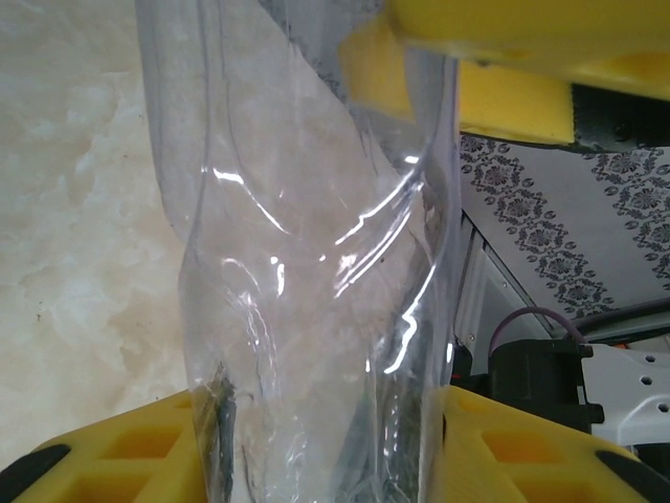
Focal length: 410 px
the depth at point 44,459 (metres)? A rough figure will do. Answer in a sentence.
Seen from the camera, point 44,459 lies at a depth of 0.06 m.
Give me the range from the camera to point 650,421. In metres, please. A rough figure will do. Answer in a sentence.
Looking through the camera, point 650,421 is about 0.27 m away.
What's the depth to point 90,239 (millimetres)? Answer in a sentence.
Relative to the camera, point 90,239 sits at a depth of 253 mm.
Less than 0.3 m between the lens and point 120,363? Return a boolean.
True
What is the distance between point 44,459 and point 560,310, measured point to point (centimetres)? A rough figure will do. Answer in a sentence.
A string stretched from point 44,459 to point 560,310 would measure 74 cm.
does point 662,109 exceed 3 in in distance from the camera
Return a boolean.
True
